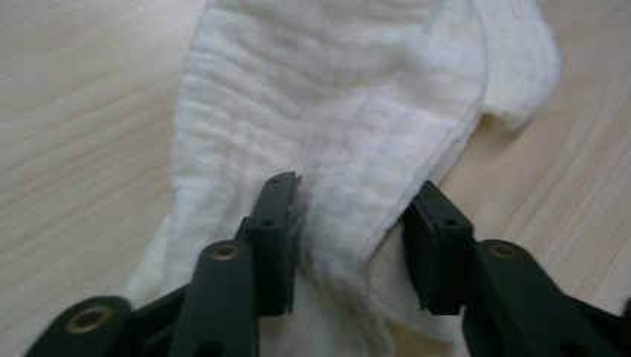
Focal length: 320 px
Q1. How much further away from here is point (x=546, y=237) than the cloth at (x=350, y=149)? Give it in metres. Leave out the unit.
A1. 0.021

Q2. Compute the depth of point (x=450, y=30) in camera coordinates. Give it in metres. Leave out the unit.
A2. 0.135

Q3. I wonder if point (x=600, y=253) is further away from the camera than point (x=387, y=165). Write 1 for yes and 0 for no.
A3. 1

